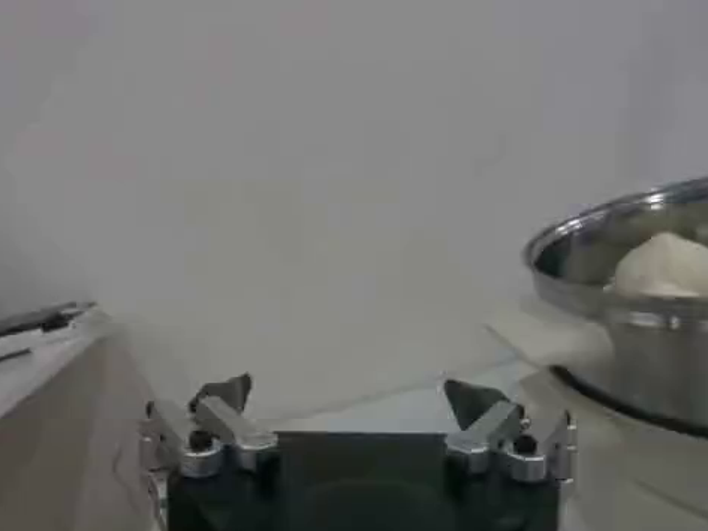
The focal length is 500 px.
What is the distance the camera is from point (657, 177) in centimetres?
67.6

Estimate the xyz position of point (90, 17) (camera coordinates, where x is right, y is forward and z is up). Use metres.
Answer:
(-0.298, 0.537, 0.281)

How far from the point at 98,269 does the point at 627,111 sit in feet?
2.331

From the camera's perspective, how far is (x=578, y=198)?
67.8 centimetres

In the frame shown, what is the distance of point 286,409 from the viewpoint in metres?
0.514

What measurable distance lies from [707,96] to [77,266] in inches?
32.68

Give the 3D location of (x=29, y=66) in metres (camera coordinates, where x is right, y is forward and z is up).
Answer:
(-0.377, 0.546, 0.231)

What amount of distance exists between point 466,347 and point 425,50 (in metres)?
0.355

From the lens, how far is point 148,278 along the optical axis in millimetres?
647

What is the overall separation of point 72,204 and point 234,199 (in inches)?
7.81

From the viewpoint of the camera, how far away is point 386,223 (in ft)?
2.198

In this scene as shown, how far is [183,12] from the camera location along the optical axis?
548mm

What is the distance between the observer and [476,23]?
594 millimetres

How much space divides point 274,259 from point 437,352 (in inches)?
10.16

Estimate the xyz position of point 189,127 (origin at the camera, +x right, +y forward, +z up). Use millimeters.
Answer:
(-202, 593, 169)

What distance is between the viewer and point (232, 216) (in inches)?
24.93

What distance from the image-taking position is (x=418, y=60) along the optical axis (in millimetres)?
602

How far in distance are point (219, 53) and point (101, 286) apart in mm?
336
